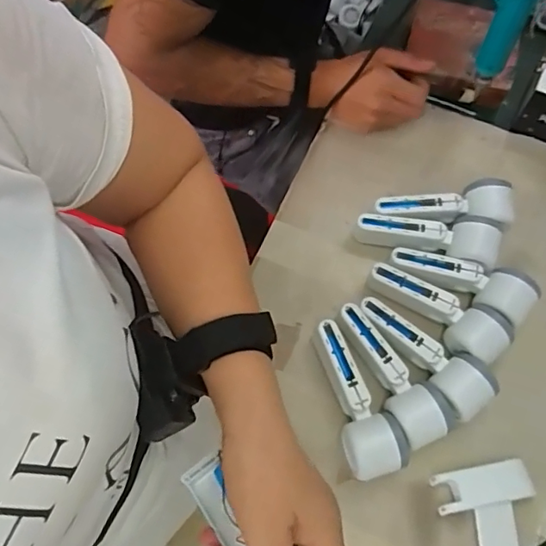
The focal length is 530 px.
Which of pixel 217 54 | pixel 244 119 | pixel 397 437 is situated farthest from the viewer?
pixel 244 119

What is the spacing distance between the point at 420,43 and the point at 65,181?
2.075 feet

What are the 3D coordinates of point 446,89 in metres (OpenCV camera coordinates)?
(0.236, -0.249, 0.717)

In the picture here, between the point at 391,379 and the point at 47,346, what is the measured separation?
415 millimetres

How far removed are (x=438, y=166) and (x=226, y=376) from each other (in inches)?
19.87

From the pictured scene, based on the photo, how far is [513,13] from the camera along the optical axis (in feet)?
1.809

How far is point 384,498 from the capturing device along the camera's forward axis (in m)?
0.563

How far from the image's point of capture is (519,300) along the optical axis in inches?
22.82

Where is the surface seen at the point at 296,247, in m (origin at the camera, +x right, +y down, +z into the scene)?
(0.030, -0.032, 0.665)

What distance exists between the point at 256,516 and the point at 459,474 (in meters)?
0.348

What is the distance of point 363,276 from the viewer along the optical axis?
0.648 metres

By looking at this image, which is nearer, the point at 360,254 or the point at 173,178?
the point at 173,178

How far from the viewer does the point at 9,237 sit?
0.686ft

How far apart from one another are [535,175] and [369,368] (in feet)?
1.132

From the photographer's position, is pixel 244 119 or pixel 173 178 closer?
pixel 173 178

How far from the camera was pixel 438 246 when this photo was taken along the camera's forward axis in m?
0.627

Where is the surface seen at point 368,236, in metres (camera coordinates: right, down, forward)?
(0.119, -0.046, 0.658)

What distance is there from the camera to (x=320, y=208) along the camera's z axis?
2.210ft

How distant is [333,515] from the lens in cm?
29.9

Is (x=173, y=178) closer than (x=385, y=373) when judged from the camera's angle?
Yes

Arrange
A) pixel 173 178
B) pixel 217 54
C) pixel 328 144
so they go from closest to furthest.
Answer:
pixel 173 178
pixel 217 54
pixel 328 144

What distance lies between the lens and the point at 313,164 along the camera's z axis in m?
0.694

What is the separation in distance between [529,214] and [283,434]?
508 mm
